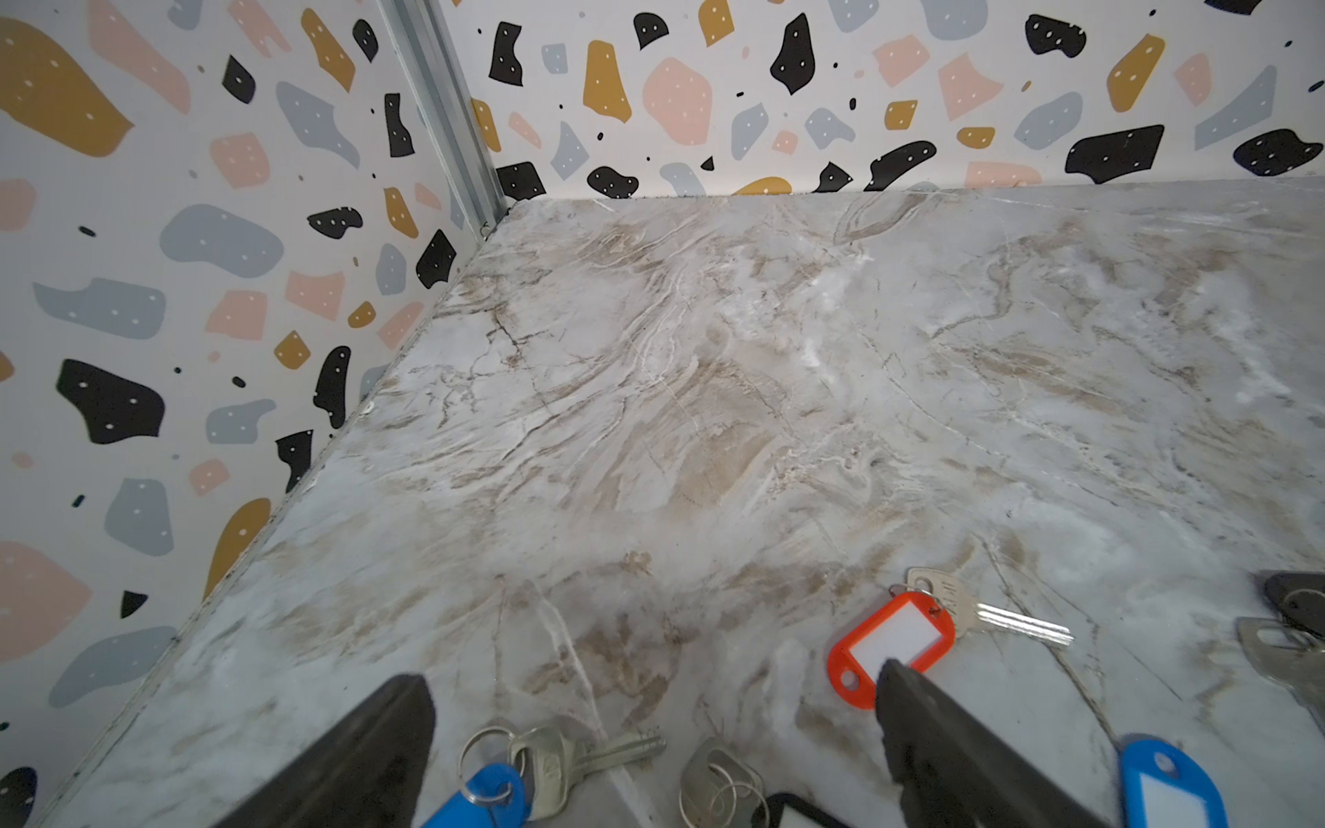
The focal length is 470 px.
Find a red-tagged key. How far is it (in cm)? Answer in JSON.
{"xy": [908, 633], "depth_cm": 16.6}
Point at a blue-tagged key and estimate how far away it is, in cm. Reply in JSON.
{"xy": [1170, 795], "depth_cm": 13.2}
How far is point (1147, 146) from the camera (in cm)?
34.6
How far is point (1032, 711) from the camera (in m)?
0.150
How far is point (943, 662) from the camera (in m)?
0.162
